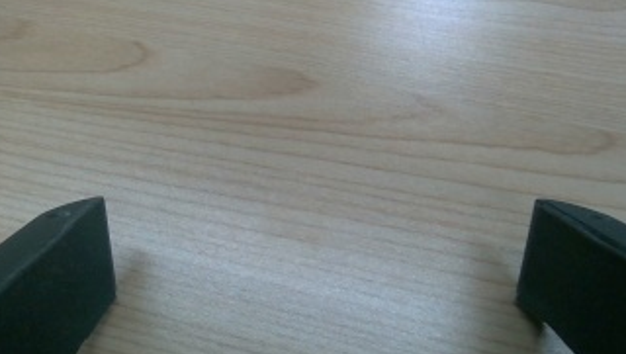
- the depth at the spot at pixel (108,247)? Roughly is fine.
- 8 centimeters
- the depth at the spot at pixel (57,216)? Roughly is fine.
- 7 centimeters
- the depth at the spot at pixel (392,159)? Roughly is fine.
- 11 centimeters
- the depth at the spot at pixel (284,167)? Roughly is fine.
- 11 centimeters
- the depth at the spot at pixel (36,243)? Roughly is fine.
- 6 centimeters
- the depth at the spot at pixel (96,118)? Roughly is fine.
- 11 centimeters
